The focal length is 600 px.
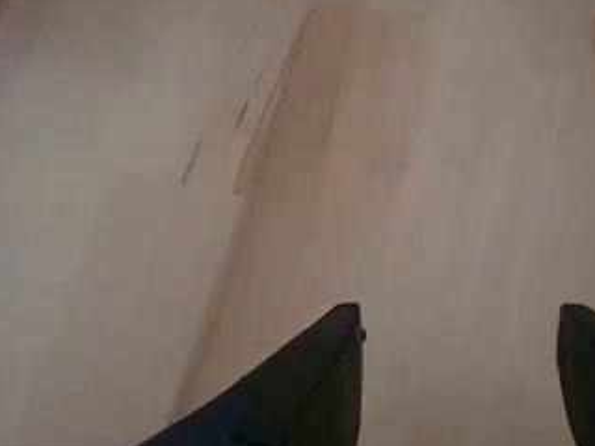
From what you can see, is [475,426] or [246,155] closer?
[475,426]

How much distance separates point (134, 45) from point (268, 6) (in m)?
0.048

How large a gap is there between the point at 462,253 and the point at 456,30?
0.077 m

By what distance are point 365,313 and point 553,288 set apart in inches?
2.07

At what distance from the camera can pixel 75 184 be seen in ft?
0.674

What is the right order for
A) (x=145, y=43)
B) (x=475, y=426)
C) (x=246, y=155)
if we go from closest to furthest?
(x=475, y=426)
(x=246, y=155)
(x=145, y=43)

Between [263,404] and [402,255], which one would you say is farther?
[402,255]

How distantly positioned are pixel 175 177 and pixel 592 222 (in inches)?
4.99

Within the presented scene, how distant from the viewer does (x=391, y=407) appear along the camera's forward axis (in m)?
0.157

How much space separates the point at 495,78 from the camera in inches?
7.18

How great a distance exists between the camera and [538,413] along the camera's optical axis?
0.147 metres

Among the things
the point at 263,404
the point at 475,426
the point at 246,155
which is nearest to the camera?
the point at 263,404

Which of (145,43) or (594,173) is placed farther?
(145,43)

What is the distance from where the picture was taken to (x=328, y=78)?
197 mm

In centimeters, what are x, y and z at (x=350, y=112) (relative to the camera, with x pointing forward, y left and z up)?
(19.1, -1.7, 3.5)

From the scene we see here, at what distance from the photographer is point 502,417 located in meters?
0.149

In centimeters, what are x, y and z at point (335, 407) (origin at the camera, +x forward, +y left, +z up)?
(8.1, -0.5, -2.5)

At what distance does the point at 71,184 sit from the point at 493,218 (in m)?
0.132

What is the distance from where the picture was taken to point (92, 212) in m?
0.200

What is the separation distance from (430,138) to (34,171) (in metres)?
0.127

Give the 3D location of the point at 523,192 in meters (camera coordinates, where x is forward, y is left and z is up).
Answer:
(0.168, -0.066, 0.009)

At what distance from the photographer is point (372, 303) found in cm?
16.8

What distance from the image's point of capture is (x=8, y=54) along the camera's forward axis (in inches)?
9.11
